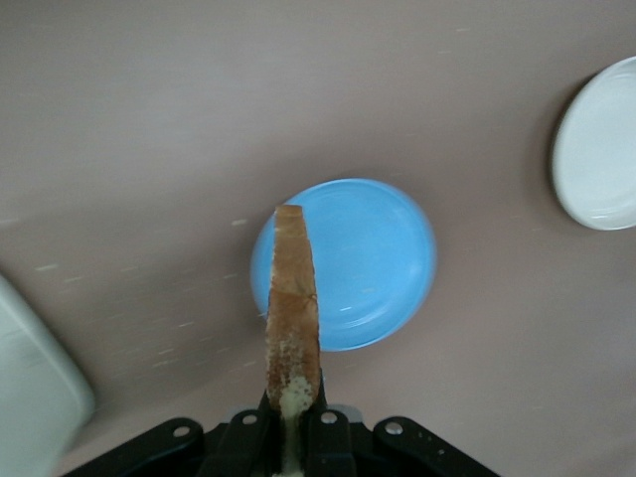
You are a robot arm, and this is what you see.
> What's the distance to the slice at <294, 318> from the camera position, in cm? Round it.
Roughly 13 centimeters from the viewpoint.
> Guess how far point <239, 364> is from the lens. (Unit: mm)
458 millimeters, roughly.
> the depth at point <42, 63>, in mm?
Depth: 338 millimeters.
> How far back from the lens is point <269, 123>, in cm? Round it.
Approximately 39 centimeters.
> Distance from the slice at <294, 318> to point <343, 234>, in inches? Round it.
That's roughly 12 inches.
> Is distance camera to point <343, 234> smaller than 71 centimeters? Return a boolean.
true
